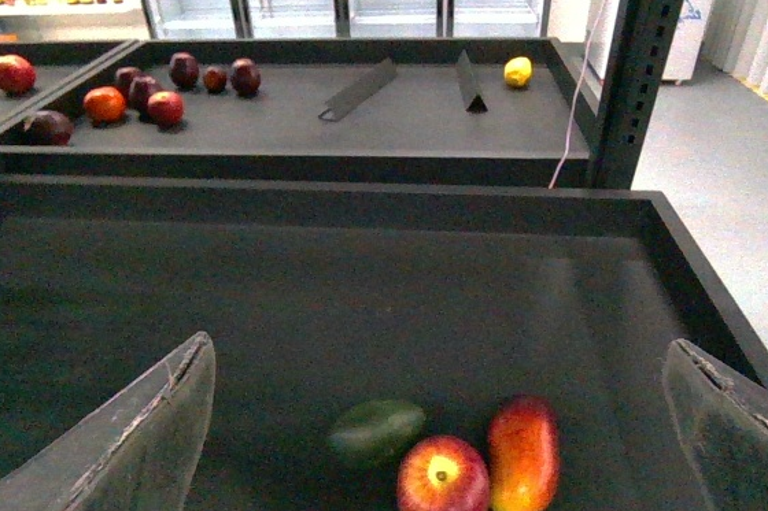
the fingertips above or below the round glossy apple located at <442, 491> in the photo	Above.
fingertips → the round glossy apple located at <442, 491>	39 centimetres.
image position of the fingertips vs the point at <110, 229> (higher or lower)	Lower.
